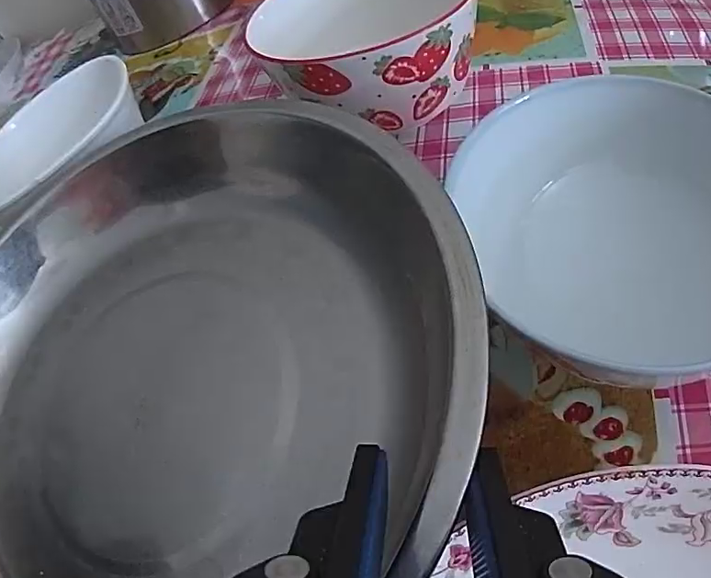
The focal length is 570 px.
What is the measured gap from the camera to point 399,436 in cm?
15.2

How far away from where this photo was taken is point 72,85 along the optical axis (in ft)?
1.012

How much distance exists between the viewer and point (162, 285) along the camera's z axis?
0.217 m

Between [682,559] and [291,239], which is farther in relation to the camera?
[291,239]

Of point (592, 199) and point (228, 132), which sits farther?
point (228, 132)

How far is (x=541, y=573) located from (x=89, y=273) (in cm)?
22.2

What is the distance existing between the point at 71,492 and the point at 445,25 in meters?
0.235

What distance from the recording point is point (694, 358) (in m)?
0.135

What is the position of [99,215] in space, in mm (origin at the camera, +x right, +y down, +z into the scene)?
(-115, -33, 233)

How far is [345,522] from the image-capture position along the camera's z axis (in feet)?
0.296

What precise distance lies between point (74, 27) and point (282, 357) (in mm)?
612

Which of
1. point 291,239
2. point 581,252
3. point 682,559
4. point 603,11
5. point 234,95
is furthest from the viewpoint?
point 234,95

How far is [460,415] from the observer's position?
116mm

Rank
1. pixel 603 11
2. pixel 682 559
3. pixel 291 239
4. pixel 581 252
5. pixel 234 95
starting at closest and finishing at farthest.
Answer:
pixel 682 559
pixel 581 252
pixel 291 239
pixel 603 11
pixel 234 95

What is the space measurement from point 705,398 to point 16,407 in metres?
0.269

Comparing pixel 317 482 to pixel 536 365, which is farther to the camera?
pixel 536 365

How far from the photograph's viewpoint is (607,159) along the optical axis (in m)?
0.183

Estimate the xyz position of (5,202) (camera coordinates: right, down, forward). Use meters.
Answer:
(-0.174, -0.044, 0.239)

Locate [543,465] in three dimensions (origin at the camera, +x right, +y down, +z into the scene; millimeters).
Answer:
(58, 55, 163)

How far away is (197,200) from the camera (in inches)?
8.86

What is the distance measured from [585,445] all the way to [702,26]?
0.263 m

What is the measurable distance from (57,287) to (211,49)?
243 mm

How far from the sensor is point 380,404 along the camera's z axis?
6.32 inches
